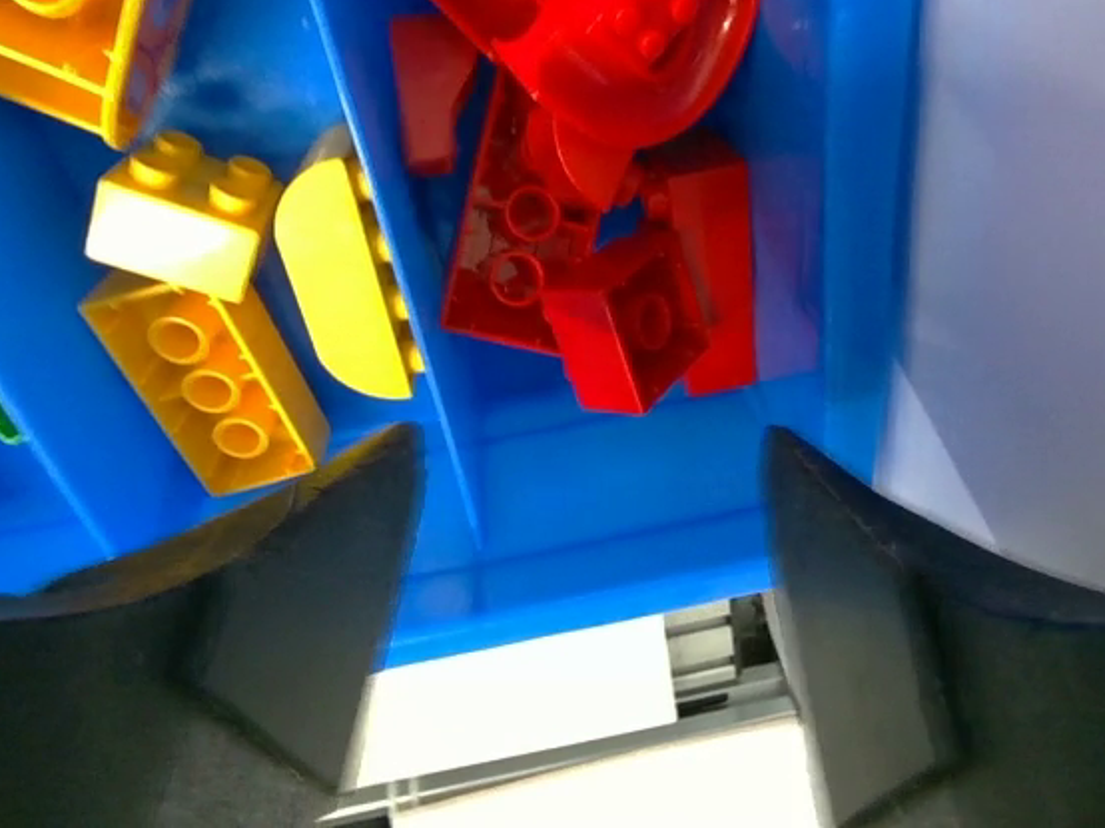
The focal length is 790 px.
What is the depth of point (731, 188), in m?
0.18
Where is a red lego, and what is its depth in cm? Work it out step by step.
Location: (625, 314)
Opposite edges: (602, 250), (656, 401)
Apparent span = sqrt((656 - 602)^2 + (401 - 250)^2) = 160 px
Actual span ≈ 3.7 cm
Distance from the camera = focal length * actual span / apparent span = 790 * 3.7 / 160 = 18.3 cm
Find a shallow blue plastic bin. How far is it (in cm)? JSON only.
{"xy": [597, 517], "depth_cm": 19.7}
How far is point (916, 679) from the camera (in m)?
0.07
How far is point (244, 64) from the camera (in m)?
0.18
